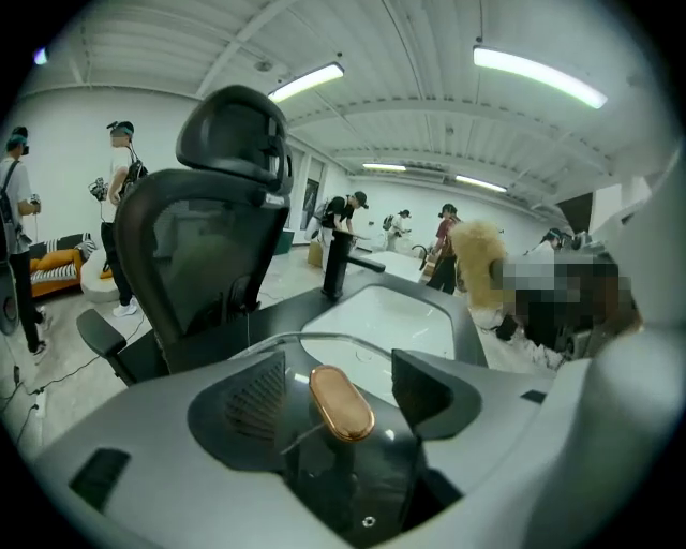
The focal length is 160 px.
How long would a straight line from pixel (451, 165) to pixel (366, 164) be? Answer in m. Just the number. 2.14
distance from camera to pixel (390, 184)? Answer in m. Just the number. 4.06
Estimate the camera's range to pixel (323, 183). Answer in m. Just the number. 4.24
Judging from the image, how far is pixel (482, 290) from pixel (269, 284)? Answer in m. Just the number. 2.27
Could you estimate how far pixel (482, 290) is from the camera? Answer in m. Just the number. 0.12
